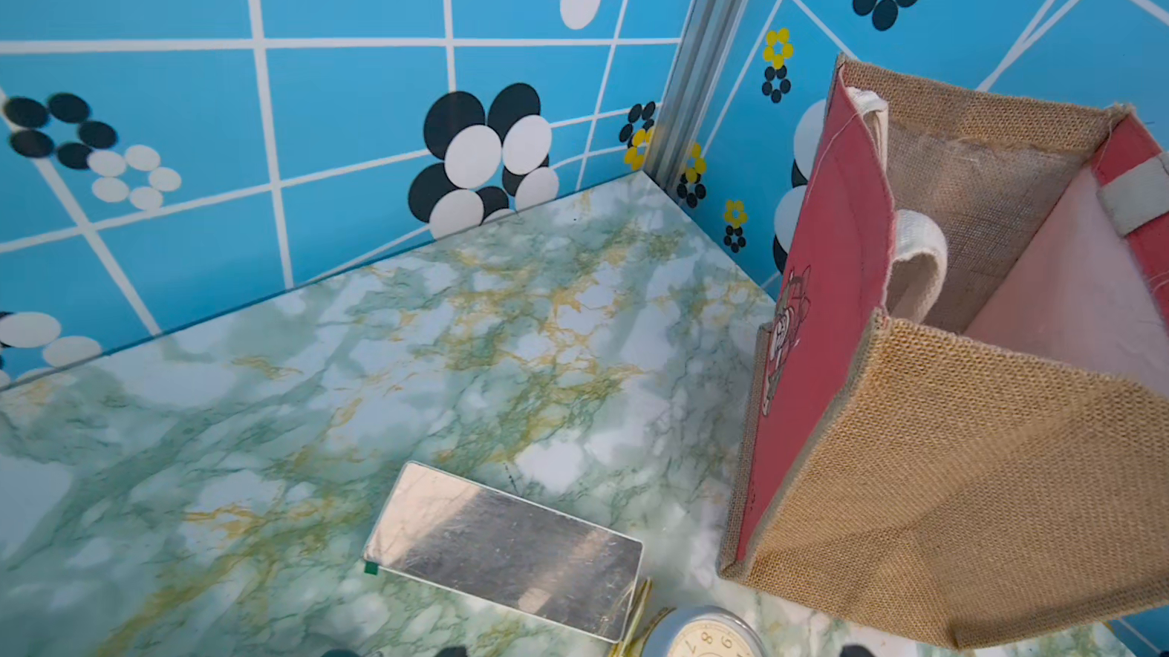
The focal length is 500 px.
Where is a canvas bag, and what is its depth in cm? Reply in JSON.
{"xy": [1008, 487], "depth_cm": 22.4}
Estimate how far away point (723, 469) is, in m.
0.424
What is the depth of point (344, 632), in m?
0.281
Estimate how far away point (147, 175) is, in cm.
28.8
